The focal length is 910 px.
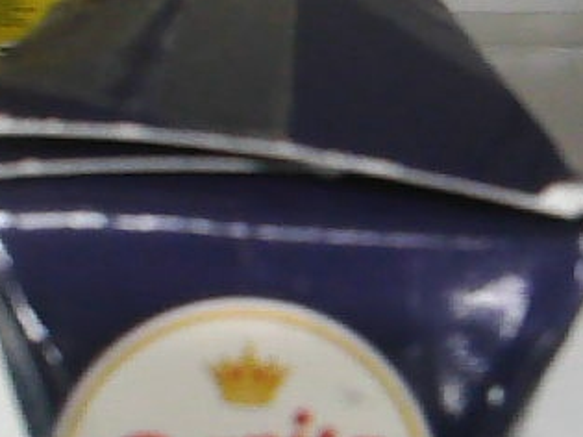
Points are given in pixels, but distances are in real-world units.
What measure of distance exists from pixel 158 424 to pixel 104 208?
1.5cm

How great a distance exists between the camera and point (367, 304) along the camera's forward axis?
0.064 m

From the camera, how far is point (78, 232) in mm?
64

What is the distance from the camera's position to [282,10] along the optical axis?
0.091m

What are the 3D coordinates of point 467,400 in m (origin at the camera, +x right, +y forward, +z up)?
(0.012, 0.065, -0.013)

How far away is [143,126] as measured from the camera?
6.8cm

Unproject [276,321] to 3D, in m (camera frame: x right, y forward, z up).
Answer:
(-0.001, 0.063, -0.007)

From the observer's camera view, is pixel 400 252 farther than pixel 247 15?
No

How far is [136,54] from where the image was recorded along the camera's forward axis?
0.259ft

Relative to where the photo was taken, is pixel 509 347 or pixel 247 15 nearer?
pixel 509 347

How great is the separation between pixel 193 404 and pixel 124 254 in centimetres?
1.1

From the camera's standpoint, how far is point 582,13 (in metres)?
0.465

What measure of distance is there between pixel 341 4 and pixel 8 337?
50 mm

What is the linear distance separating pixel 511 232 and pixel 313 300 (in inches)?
0.59

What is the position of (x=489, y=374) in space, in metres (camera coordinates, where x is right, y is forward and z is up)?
(0.014, 0.065, -0.011)

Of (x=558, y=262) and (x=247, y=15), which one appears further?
(x=247, y=15)

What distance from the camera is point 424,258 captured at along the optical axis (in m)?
0.064

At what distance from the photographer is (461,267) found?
0.065m

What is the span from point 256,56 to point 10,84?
21 mm

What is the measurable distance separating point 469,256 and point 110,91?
30 millimetres

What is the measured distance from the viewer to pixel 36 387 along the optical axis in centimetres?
6.4
